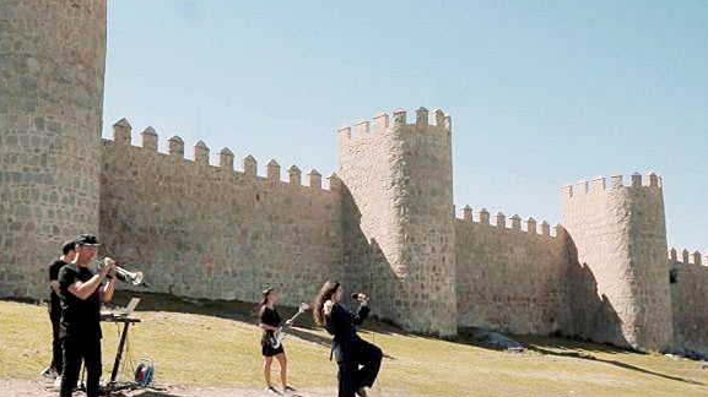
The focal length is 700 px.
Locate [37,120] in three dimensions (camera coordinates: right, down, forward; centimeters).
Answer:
(-913, -227, 1929)

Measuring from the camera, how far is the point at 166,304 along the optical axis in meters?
22.5

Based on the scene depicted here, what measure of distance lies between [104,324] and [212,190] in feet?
37.7

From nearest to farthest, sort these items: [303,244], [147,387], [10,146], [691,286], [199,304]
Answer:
[147,387], [10,146], [199,304], [303,244], [691,286]

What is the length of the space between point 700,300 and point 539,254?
12065 mm

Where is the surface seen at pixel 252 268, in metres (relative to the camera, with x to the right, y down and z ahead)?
(-4.25, 2.94, 28.63)

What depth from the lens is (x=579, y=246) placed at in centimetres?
4205

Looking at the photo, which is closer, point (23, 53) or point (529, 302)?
point (23, 53)

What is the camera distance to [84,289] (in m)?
6.92

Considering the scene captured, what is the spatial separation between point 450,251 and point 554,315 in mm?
11852

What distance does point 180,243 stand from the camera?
26303mm

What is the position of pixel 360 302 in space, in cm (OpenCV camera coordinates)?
(7, 147, 988)

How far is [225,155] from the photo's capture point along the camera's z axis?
93.1 feet

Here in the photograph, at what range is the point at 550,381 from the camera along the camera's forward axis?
1998 cm

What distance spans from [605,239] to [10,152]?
1262 inches

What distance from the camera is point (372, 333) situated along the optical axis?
25449 millimetres

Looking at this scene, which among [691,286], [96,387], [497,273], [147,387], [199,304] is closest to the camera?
[96,387]

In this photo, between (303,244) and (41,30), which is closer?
(41,30)

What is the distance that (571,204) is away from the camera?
140 feet

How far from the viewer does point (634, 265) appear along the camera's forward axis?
3917cm

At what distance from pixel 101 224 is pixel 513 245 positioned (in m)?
23.5

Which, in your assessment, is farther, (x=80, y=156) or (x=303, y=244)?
(x=303, y=244)

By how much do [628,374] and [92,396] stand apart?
2278 cm
